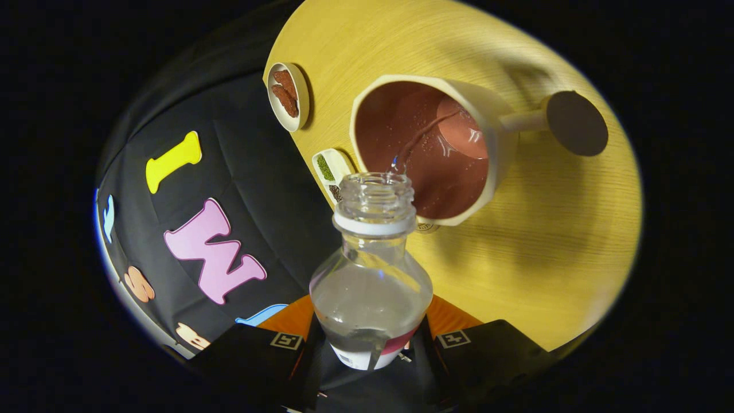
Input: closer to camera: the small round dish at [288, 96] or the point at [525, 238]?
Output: point at [525, 238]
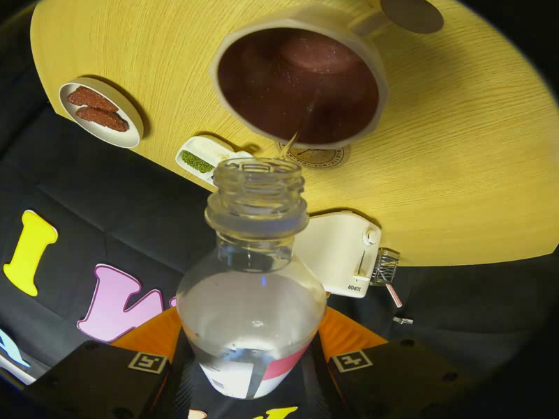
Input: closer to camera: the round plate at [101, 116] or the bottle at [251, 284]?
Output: bottle
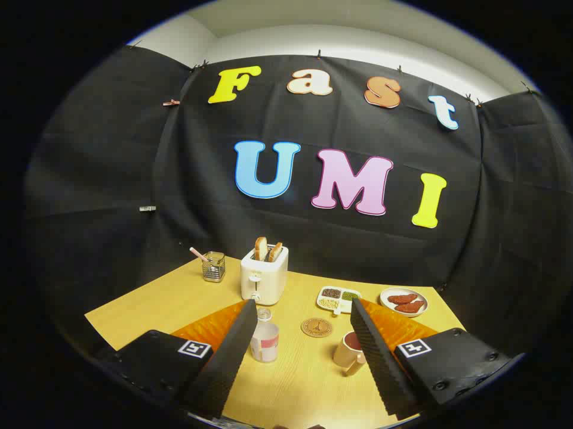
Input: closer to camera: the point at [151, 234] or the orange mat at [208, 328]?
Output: orange mat at [208, 328]
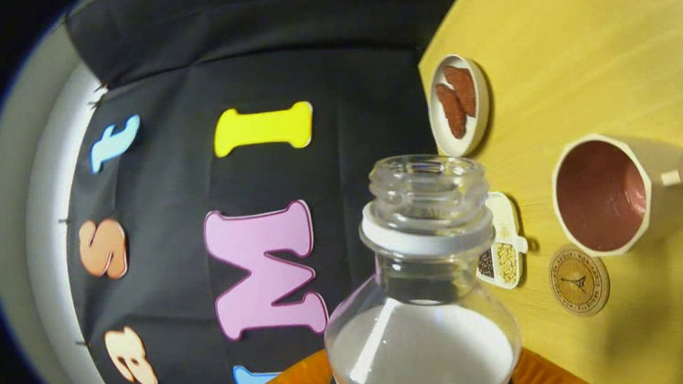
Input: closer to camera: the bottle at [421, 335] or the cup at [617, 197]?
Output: bottle
